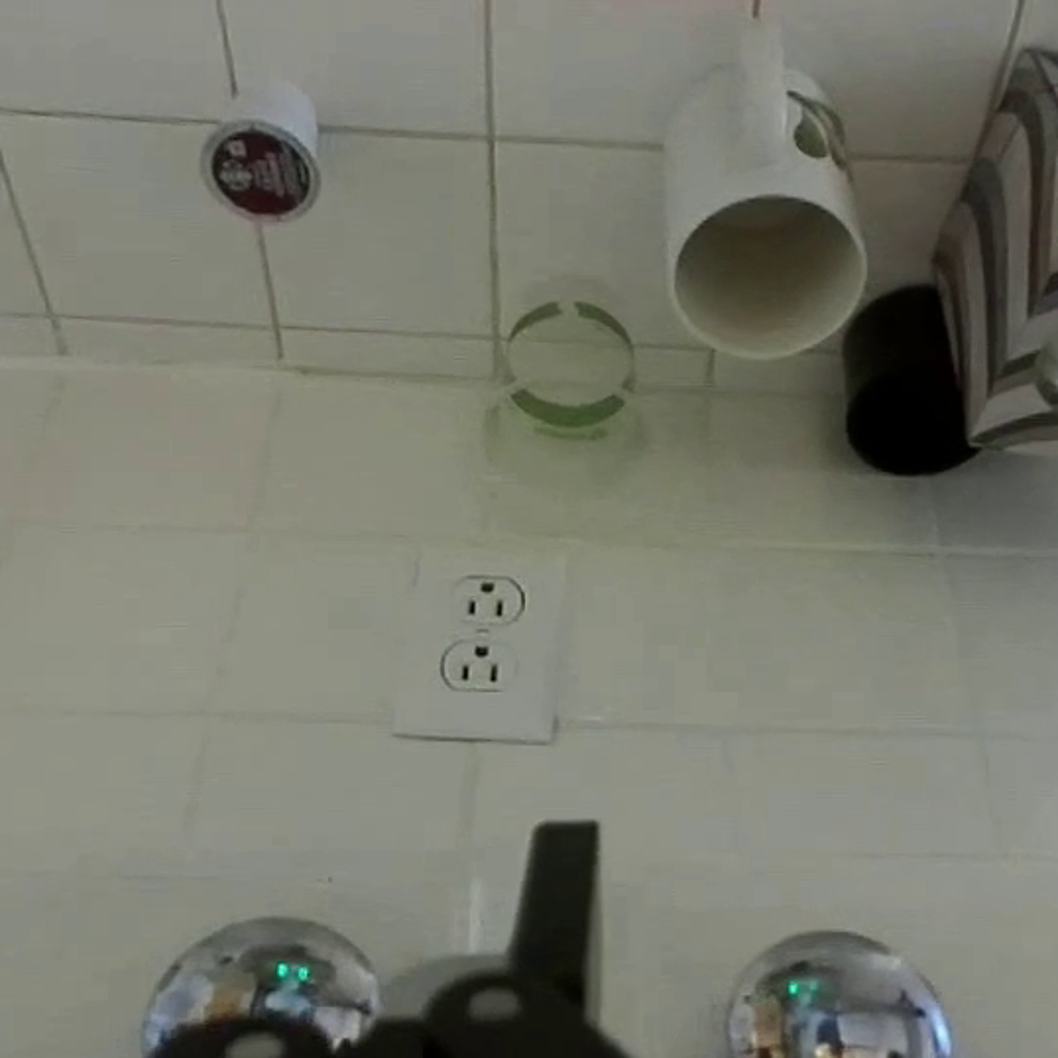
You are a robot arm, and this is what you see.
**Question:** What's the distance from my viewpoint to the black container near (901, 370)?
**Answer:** That's 0.681 m.

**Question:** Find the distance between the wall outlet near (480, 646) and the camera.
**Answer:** The depth is 0.650 m.

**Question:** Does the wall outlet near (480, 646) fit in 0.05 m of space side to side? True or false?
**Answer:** false

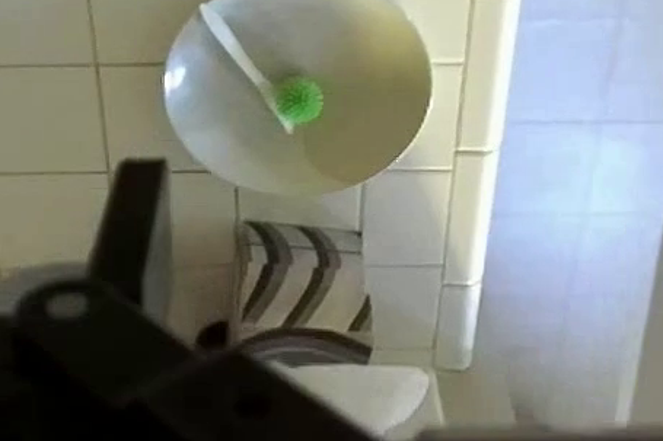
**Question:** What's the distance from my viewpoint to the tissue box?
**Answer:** That's 0.875 m.

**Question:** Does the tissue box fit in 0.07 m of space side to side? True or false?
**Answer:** false

